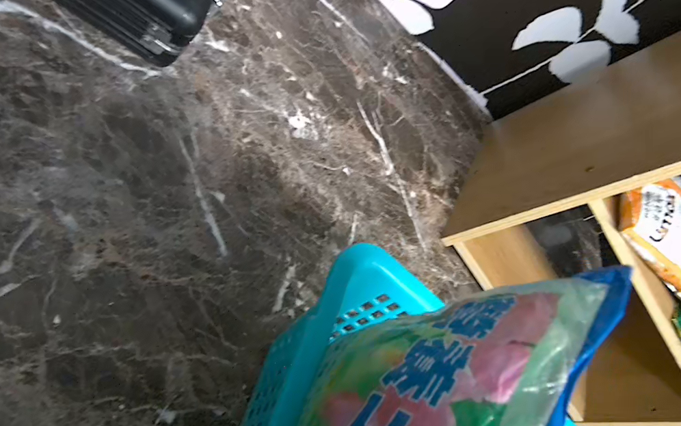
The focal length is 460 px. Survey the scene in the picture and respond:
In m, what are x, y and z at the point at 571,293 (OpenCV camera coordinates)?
(0.071, 0.023, 0.138)

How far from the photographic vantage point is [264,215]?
36.3 cm

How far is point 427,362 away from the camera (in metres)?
0.15

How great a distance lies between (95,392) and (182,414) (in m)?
0.05

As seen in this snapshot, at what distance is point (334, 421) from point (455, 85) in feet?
1.84

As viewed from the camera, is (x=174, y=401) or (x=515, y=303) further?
(x=174, y=401)

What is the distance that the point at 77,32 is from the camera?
302mm

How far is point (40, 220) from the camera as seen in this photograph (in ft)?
0.86

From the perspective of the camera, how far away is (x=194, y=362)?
0.30m

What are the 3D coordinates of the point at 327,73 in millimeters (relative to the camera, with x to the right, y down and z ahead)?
(-13, -132, 462)

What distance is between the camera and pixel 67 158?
0.912 feet

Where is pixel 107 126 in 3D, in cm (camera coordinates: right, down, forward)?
(-14.8, -5.2, 29.9)

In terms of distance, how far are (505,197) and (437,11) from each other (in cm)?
27.9

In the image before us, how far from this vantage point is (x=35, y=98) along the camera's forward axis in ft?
0.90

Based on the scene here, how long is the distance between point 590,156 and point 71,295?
0.44 m

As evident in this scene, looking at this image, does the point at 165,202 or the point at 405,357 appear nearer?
the point at 405,357

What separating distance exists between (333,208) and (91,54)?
21.2 centimetres

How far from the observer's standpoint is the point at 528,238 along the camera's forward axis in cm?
61.7

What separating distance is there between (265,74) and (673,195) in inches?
15.14

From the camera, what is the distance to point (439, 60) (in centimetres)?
66.5

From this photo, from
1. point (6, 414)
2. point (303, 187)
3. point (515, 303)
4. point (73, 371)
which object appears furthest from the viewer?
point (303, 187)

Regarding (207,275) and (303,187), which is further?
(303,187)

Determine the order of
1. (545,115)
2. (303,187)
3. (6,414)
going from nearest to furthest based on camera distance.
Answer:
(6,414), (303,187), (545,115)
